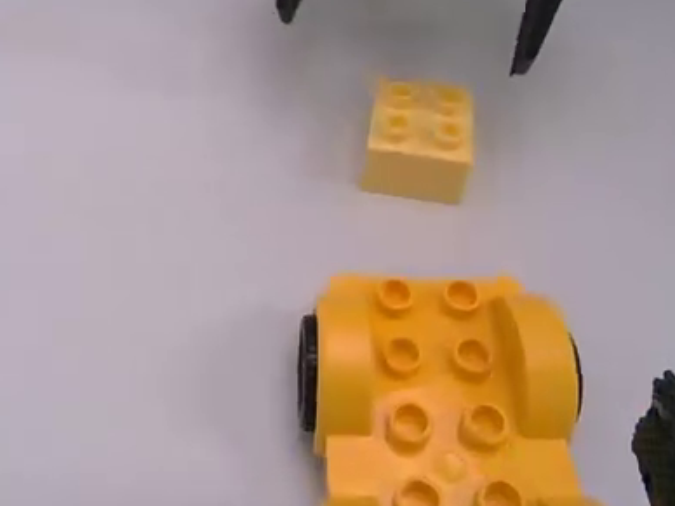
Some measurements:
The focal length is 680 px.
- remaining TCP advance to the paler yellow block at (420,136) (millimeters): 126
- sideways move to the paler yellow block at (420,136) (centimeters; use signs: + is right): 4
